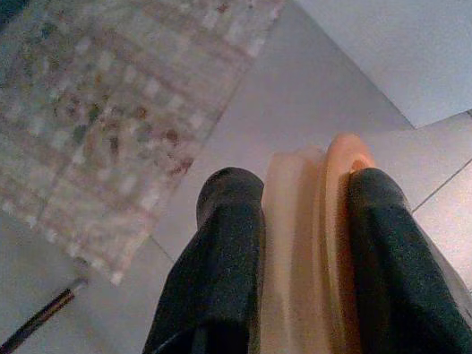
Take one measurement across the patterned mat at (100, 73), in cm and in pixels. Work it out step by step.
True span ≈ 46.0 cm
Edges: (11, 20), (206, 137)
Span in the image = √((206 - 11)² + (137 - 20)²) = 227 px
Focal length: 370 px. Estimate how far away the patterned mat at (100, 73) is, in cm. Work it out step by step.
Depth = focal length · true span / span in the image = 370 · 46.0 / 227 = 75.0 cm
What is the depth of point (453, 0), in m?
0.32
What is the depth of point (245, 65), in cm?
67.6
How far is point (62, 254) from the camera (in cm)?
70.9
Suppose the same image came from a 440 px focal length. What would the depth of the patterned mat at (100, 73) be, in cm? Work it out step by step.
Depth = focal length · true span / span in the image = 440 · 46.0 / 227 = 89.2 cm
